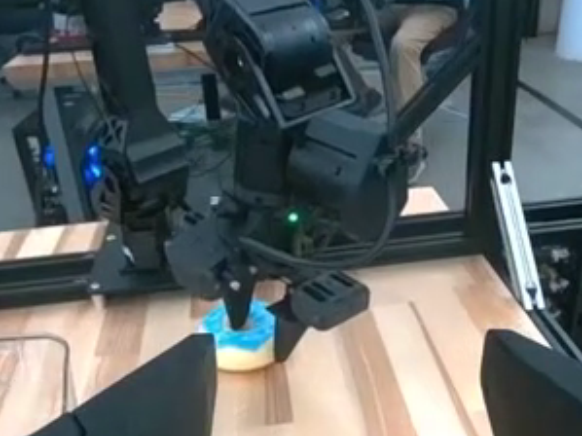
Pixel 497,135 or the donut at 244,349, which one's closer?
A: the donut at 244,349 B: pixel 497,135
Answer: A: the donut at 244,349
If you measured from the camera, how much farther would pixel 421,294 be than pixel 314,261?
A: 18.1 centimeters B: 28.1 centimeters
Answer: A: 18.1 centimeters
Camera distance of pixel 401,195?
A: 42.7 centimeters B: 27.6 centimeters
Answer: A: 42.7 centimeters
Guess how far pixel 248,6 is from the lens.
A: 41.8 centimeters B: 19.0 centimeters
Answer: A: 41.8 centimeters
